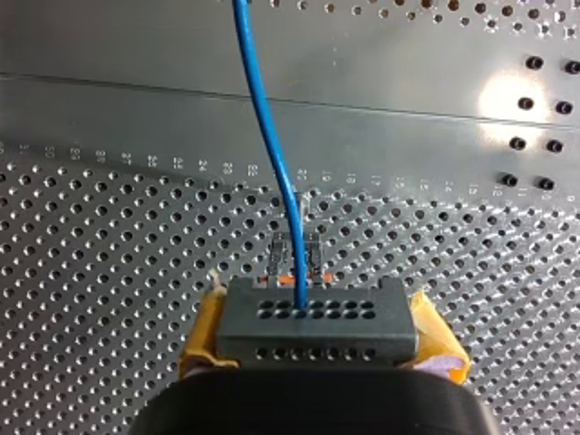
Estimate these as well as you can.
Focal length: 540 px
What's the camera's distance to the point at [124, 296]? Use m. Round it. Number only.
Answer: 0.47
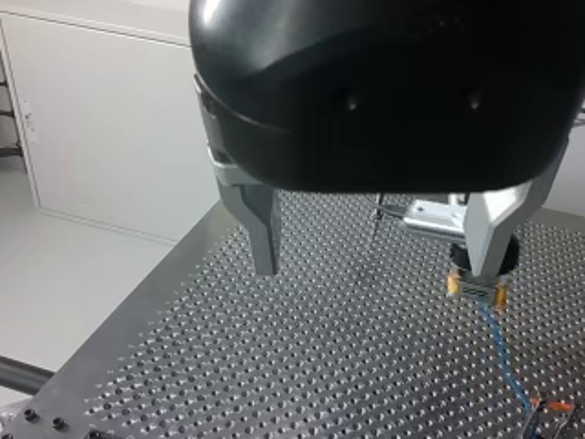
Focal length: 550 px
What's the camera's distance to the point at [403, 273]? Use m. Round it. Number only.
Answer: 0.78
